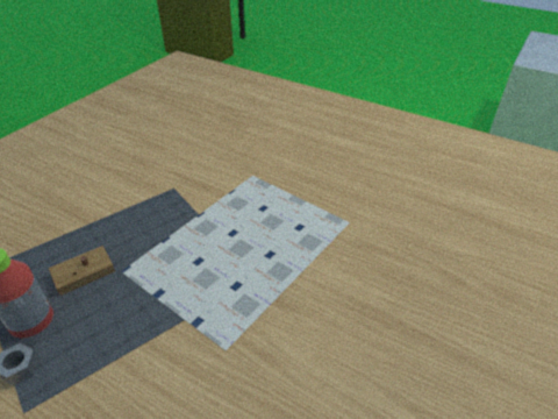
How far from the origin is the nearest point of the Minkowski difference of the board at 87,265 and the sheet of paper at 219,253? Approximately 9 mm.
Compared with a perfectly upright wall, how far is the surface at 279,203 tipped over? Approximately 90°.
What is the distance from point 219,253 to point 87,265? Approximately 189 mm.
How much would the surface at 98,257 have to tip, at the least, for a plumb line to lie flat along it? Approximately 90°.
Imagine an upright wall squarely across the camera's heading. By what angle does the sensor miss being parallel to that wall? Approximately 41°.
